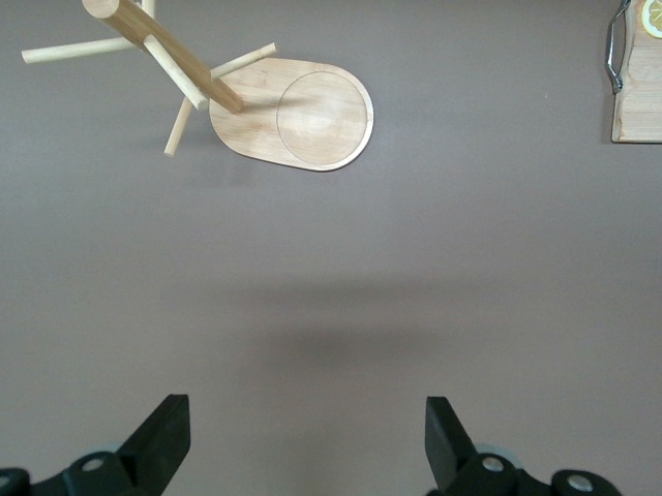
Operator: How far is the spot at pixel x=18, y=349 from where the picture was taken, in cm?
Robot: About 59 cm from the camera.
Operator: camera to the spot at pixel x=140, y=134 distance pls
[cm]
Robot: Looks like 54 cm.
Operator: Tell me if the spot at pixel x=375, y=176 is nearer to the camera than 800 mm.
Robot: Yes.
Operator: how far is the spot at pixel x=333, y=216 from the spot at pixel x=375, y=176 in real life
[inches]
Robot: Estimated: 3 in.
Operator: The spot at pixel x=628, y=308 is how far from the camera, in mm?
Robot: 543 mm, roughly.
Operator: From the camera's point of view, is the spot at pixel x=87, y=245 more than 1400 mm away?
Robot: No.
